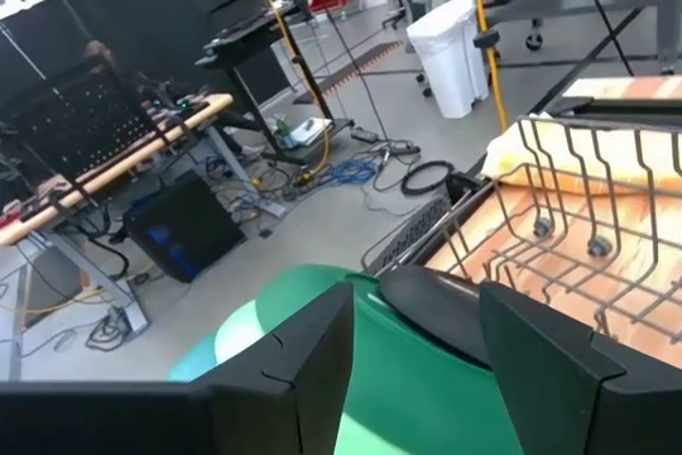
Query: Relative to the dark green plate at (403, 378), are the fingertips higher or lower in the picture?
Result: The fingertips are higher in the picture.
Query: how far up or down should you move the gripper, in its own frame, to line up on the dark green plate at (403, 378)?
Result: The up/down offset of the dark green plate at (403, 378) from the tool axis, in the end effector's frame, is 9 centimeters down.
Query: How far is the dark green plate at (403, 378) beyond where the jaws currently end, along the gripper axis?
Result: In the pointing direction, the distance still to close between the jaws and the dark green plate at (403, 378) is 8 centimeters.
